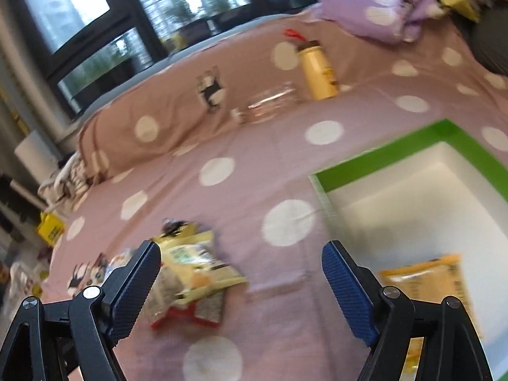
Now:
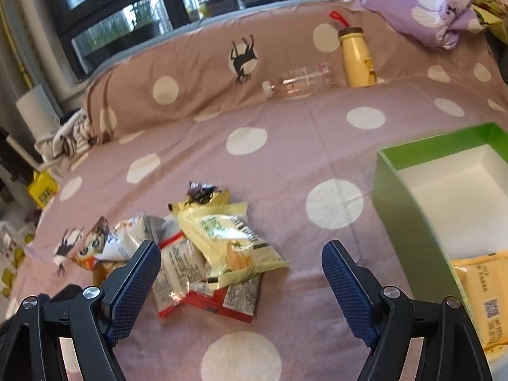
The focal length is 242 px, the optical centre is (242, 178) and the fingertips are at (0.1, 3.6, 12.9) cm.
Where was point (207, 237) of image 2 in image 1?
[177, 263]
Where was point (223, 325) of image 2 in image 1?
[196, 332]
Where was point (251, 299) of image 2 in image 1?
[216, 309]
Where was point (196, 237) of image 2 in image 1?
[170, 263]
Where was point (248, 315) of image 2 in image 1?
[214, 322]
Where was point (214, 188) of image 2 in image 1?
[181, 223]
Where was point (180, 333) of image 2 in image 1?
[166, 340]
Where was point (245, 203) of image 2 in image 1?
[211, 231]
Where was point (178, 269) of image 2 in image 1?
[163, 290]
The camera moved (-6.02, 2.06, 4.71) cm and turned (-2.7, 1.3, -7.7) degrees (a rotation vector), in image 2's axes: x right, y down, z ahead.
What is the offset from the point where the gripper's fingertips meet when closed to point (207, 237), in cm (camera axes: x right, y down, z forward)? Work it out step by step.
Same point in image 1: (177, 263)
Lens distortion: too large to triangulate
Depth by eye ≈ 21.1 cm
Right of the camera ≈ -3.1 cm
Down from the camera ≈ 5.4 cm
From the fingertips = (right, down, depth) − fingertips = (-3.1, 5.4, 21.1) − (0.1, 3.6, 12.9) = (-3.2, 1.8, 8.2) cm
Would closing now pinch that exact spot? no
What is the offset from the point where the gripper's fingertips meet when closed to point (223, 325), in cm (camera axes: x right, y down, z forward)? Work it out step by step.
Same point in image 1: (196, 332)
Lens distortion: too large to triangulate
Depth by eye ≈ 18.7 cm
Right of the camera ≈ -1.7 cm
Down from the camera ≈ 13.2 cm
From the fingertips = (right, down, depth) − fingertips = (-1.7, 13.2, 18.7) − (0.1, 3.6, 12.9) = (-1.8, 9.6, 5.8) cm
Would closing now pinch that exact spot? no
